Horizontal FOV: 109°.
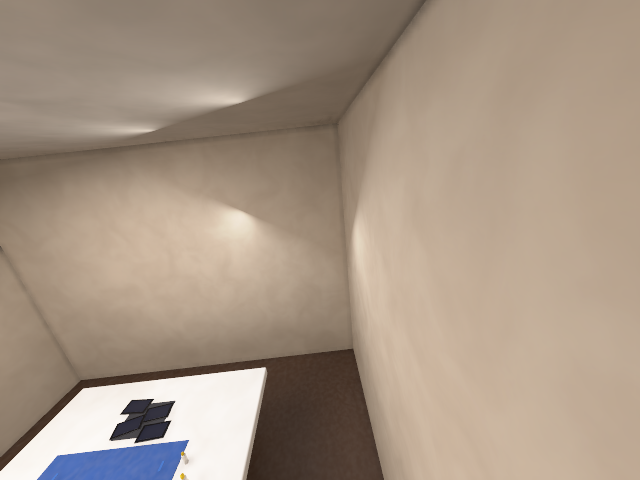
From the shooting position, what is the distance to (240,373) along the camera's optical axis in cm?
227.0

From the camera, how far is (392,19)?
641 millimetres

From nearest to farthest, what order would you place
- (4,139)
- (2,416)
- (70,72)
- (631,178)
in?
(631,178) → (70,72) → (4,139) → (2,416)

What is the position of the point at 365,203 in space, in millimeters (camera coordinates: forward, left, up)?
(1507, -299, 240)

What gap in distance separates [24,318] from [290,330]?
10.601 feet

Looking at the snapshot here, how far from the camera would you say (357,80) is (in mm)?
1123

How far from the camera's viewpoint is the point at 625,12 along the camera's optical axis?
9.17 inches

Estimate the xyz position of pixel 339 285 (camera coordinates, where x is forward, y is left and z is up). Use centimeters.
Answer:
(302.2, -25.7, -60.0)

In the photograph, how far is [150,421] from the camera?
6.245 feet

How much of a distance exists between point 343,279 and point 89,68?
271.1cm

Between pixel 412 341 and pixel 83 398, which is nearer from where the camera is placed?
pixel 412 341

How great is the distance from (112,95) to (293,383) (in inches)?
125.53

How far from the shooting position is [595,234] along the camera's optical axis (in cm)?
27.9

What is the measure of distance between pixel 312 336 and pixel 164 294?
2.036 m

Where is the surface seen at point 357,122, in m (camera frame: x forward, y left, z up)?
(1.476, -0.241, 0.756)

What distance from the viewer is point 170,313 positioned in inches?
119.97

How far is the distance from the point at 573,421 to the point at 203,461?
216.9 centimetres

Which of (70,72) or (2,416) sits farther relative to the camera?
(2,416)

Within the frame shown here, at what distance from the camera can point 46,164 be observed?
2403mm

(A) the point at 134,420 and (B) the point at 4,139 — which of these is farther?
(A) the point at 134,420

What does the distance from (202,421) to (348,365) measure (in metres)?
1.841

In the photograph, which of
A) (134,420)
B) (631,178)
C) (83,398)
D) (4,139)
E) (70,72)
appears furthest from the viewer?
(83,398)

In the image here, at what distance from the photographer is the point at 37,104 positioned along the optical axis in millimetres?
981
